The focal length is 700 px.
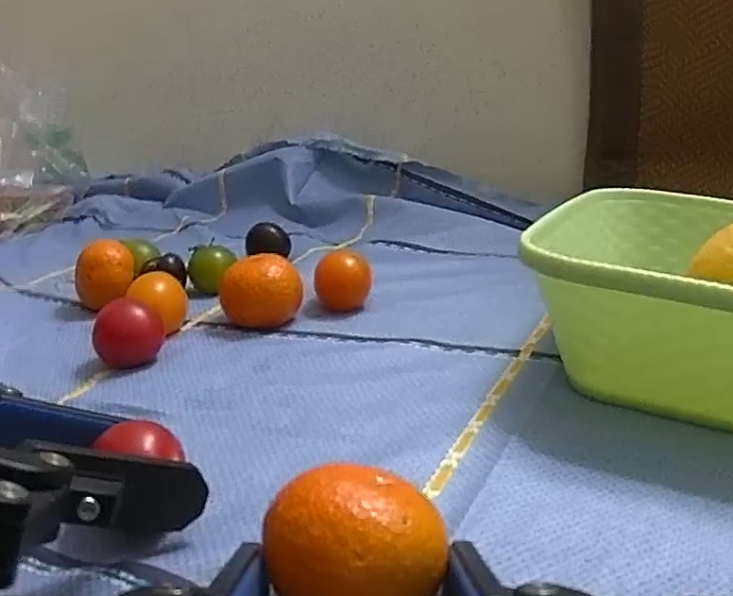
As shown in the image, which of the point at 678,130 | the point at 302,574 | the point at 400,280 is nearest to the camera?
the point at 302,574

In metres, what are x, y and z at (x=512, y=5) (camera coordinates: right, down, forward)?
(0.112, -0.229, 0.506)

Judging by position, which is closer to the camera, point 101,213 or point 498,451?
point 498,451

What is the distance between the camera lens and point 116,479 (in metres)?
0.147

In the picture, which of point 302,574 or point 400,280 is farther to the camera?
point 400,280

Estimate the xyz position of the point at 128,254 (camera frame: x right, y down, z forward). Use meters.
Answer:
(-0.128, -0.026, 0.368)

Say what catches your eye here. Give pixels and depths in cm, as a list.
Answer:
- mandarin (356, 546): 12.0 cm

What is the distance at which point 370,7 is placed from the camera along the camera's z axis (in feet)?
1.789

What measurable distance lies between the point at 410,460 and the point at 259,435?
0.054m

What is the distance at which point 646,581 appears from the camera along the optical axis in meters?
0.157

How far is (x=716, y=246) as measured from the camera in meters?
0.253

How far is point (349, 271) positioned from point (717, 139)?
1.015 feet

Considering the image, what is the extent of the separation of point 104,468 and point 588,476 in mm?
139

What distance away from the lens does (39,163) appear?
611mm

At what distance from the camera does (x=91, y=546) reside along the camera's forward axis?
0.179m

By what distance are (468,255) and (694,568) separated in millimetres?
305

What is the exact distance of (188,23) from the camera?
0.604 metres

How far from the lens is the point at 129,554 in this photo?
176mm
